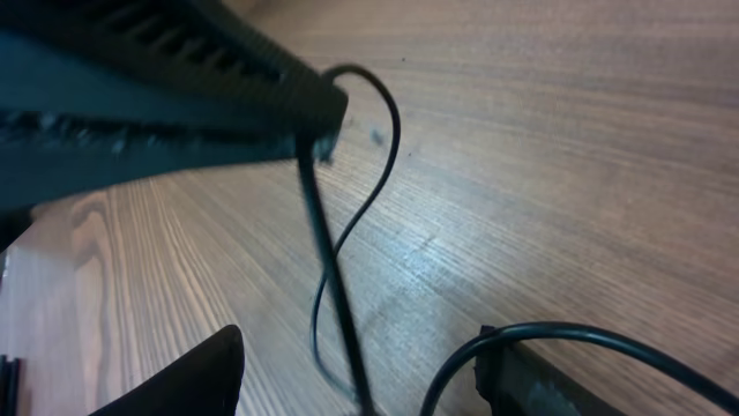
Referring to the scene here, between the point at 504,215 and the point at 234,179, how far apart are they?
295 millimetres

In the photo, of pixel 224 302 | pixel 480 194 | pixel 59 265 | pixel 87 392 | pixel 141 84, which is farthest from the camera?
pixel 59 265

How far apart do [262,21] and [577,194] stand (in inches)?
27.09

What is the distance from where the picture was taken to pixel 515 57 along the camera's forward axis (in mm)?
302

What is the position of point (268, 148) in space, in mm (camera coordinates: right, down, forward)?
(-21, -13, 81)

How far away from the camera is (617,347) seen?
160 millimetres

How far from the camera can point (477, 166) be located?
256 mm

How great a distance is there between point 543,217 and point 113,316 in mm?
404

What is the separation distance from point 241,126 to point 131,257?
0.437 metres

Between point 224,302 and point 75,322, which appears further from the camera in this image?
point 75,322

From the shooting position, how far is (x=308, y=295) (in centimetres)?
26.4

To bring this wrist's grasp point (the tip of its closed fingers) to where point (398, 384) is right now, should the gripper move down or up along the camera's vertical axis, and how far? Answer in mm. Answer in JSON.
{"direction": "down", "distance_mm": 59}

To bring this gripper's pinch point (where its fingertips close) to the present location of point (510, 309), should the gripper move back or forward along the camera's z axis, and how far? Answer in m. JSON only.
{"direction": "forward", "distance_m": 0.098}

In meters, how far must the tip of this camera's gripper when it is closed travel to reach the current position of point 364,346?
0.134

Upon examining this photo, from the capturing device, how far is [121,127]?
7.3cm

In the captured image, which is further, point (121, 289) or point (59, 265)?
point (59, 265)

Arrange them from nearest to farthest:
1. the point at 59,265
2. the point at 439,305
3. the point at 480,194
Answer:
the point at 439,305 < the point at 480,194 < the point at 59,265

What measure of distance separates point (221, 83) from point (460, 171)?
211 millimetres

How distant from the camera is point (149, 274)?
386 mm

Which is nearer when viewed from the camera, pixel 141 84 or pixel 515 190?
pixel 141 84

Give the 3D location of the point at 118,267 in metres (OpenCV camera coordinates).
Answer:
(-0.286, 0.070, 0.430)

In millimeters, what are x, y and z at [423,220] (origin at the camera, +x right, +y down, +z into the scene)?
(39, 9, 253)

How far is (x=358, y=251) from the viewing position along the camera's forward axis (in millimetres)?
265

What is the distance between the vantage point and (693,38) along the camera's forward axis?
0.231m

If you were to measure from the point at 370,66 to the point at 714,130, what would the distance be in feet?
0.983

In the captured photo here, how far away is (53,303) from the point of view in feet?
1.513

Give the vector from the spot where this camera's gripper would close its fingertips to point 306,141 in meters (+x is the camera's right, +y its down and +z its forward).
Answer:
(-0.013, -0.049, -0.013)
